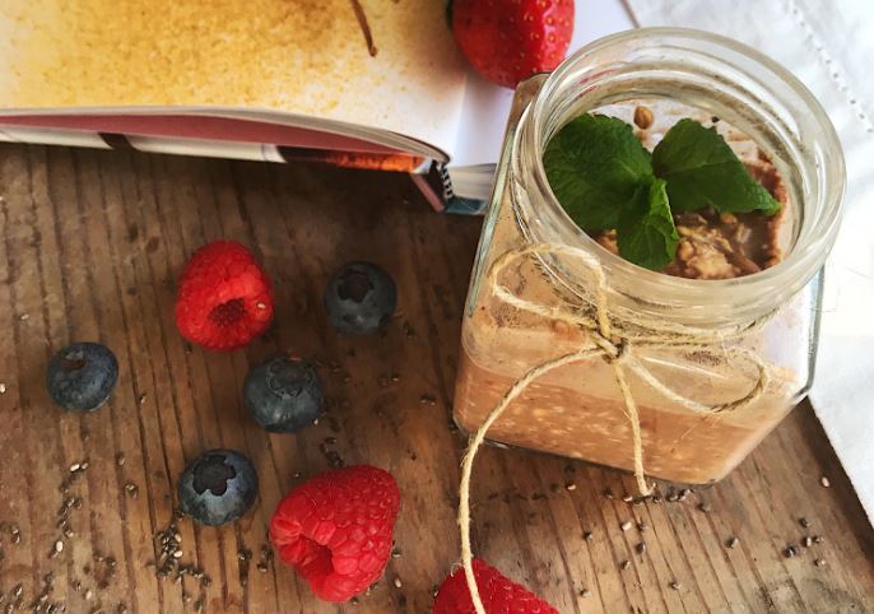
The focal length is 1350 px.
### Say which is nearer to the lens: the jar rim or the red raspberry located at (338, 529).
The jar rim

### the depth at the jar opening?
24.9cm

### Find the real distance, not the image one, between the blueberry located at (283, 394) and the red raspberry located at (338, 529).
3.2cm

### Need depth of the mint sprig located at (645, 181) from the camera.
23.0cm

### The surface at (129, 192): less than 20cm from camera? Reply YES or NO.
NO

